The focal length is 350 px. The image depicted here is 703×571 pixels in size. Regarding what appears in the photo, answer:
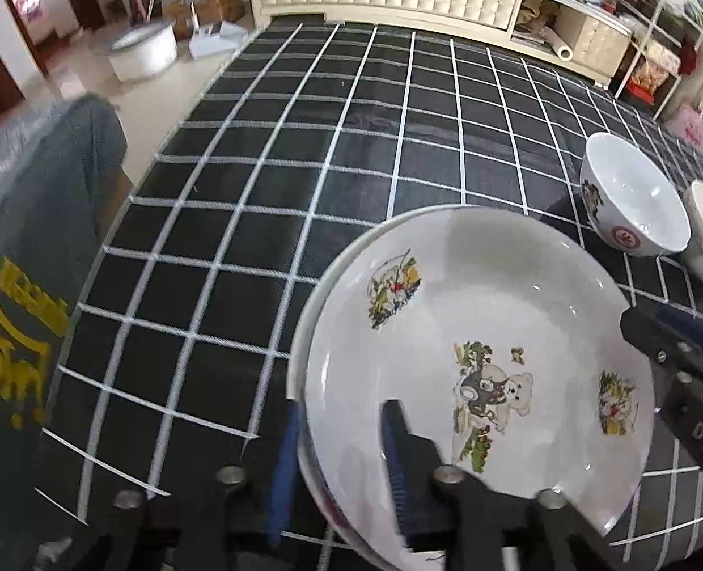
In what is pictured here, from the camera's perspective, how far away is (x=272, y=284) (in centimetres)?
20.1

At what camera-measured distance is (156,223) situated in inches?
8.70

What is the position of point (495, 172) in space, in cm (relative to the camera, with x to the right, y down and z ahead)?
(11.4, -9.2, 25.0)

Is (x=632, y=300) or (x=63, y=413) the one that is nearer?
(x=63, y=413)

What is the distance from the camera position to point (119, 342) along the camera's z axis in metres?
0.181

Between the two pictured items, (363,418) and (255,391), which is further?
(255,391)

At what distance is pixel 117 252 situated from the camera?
8.25 inches

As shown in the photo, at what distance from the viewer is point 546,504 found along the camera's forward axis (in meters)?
0.058

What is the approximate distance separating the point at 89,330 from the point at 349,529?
0.665 feet

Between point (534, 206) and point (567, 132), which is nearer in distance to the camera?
point (534, 206)

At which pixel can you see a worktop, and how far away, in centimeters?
(276, 164), 24.5 centimeters

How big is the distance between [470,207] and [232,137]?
202 mm

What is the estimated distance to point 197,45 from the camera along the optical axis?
1094mm

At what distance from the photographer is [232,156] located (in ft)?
0.820

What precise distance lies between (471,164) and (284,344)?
0.642ft

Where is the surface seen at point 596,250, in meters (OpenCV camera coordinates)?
(0.191, -0.032, 0.222)

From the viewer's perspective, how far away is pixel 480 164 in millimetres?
253

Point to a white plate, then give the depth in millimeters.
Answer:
(481,357), 159 millimeters

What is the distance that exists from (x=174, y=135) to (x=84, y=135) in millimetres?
265
